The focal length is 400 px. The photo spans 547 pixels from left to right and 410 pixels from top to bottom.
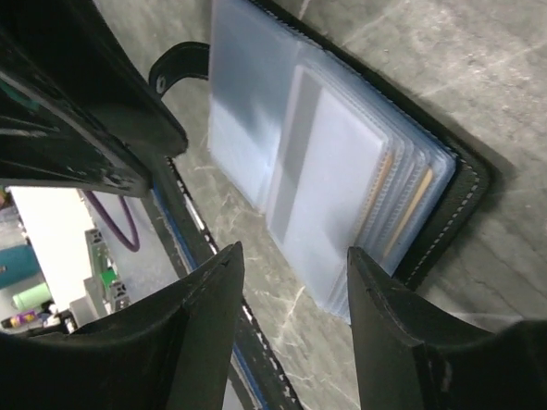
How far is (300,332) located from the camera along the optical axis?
245 millimetres

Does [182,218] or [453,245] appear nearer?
[453,245]

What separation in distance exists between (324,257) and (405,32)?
0.298 feet

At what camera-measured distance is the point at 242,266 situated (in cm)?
14.2

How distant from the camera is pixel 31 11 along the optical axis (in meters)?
0.169

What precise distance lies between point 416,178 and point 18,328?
289.6 cm

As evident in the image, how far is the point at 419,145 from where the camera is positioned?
114 mm

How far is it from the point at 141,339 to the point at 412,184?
0.287ft

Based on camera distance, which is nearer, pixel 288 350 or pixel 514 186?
pixel 514 186

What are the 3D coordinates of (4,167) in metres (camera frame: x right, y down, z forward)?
(-0.107, -0.015, 0.168)

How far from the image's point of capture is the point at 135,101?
0.605ft

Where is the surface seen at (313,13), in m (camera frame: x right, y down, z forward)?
(0.015, -0.074, 0.153)

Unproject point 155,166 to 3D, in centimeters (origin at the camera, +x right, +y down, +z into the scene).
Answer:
(-10.8, -3.6, 38.0)

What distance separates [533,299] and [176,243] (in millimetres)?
322

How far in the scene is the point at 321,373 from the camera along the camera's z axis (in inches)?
9.35

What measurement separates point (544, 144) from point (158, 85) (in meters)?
0.188

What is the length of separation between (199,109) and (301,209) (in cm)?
12.8

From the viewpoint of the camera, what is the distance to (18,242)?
2.708 metres

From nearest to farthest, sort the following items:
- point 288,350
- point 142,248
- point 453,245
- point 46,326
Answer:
point 453,245 → point 288,350 → point 142,248 → point 46,326

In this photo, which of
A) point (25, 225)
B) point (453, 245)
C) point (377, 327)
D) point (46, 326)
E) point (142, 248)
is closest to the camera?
point (377, 327)

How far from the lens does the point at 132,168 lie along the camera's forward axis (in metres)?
0.162

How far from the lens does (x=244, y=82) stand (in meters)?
0.190

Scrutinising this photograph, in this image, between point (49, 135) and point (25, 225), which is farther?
point (25, 225)
